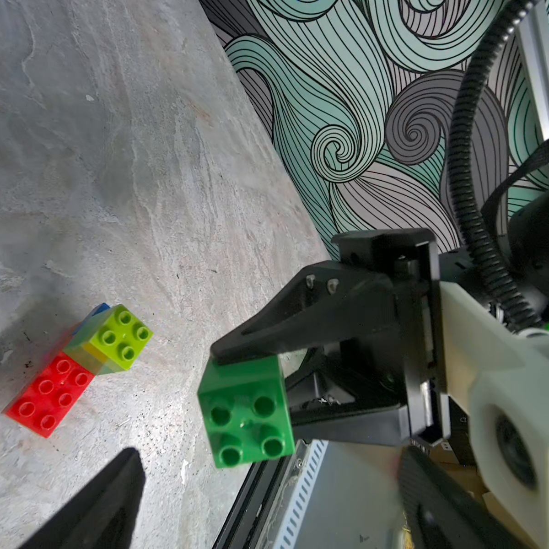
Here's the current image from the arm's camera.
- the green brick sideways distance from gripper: left 0.010 m
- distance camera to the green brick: 0.120 m
